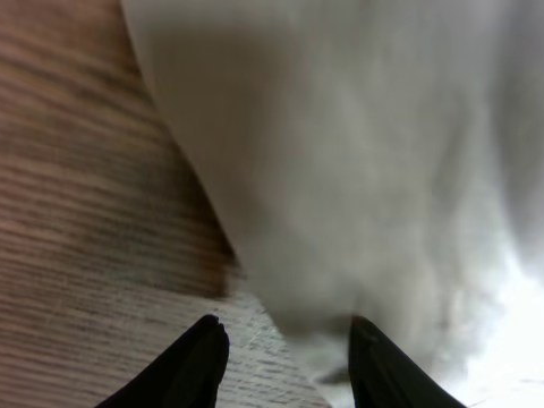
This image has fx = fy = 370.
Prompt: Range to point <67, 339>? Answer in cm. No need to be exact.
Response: 11 centimeters

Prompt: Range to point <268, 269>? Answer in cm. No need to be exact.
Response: 11 centimeters

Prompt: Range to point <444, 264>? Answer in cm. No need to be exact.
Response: 11 centimeters

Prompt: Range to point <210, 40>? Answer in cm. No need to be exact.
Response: 9 centimeters

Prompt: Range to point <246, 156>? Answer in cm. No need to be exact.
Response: 10 centimeters

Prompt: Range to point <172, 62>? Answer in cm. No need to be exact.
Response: 9 centimeters

